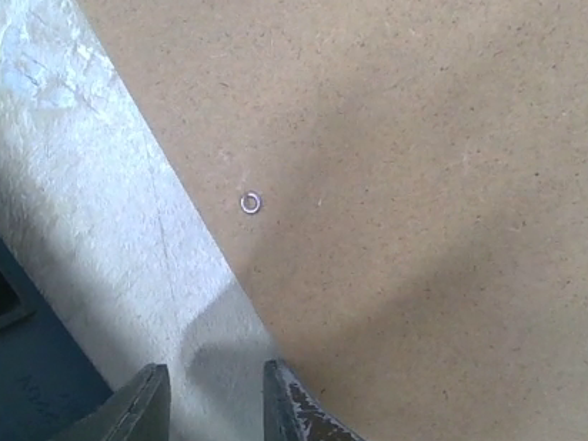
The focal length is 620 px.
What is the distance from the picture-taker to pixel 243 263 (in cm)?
14.5

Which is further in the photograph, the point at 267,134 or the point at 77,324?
the point at 77,324

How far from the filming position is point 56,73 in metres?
0.149

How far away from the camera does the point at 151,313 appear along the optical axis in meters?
0.154

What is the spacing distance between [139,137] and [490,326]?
0.298 feet

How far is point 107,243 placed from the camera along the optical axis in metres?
0.154

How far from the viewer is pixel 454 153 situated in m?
0.130

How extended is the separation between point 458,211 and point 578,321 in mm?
33

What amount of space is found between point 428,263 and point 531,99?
3.8 centimetres

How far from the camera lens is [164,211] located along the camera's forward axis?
0.486ft

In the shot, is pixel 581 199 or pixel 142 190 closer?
pixel 581 199

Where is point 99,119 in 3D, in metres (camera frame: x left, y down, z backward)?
(0.047, -0.024, -0.148)

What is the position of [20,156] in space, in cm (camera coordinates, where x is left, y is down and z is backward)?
(7.1, -1.7, -15.5)

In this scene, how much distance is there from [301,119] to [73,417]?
8.9cm

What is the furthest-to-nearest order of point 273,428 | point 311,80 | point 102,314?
1. point 102,314
2. point 311,80
3. point 273,428

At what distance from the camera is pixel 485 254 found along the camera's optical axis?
132 millimetres

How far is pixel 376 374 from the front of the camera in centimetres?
14.3

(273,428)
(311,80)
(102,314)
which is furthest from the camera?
(102,314)

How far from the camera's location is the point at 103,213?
0.499 ft

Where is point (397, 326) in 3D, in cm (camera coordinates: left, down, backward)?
(-2.3, 2.4, -13.9)

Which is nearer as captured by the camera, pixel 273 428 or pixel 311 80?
pixel 273 428

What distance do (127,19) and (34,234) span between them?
6.1 cm

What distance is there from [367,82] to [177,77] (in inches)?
1.69
